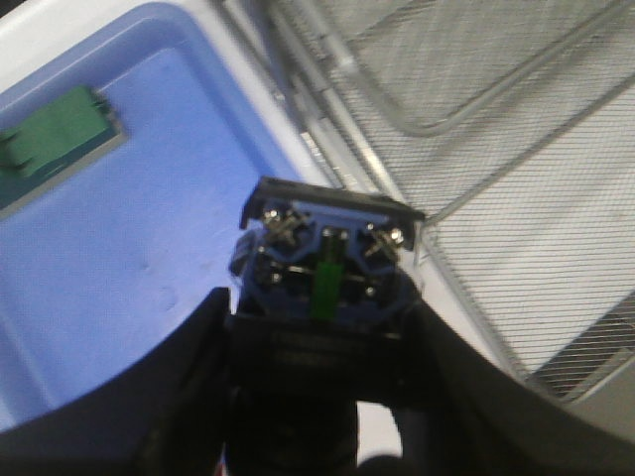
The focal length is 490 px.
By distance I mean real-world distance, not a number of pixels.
The estimated distance from the spot at (430,255) to the spot at (334,352) is 27.9 cm.
Between the spot at (344,229) and the spot at (430,255), the object deeper in the scene is the spot at (430,255).
The picture puts the spot at (538,115) at a depth of 38.1 cm.
The estimated depth of the spot at (262,69) from the camera is 37.7 cm.
The camera is separated from the spot at (21,167) by 34.7 cm.
The vector from the spot at (262,69) to the spot at (78,268) has a length of 20.5 cm.
Seen from the camera, the spot at (78,268) lies at a depth of 37.0 cm.
The distance between the lens and the spot at (334,352) is 10.1 cm.
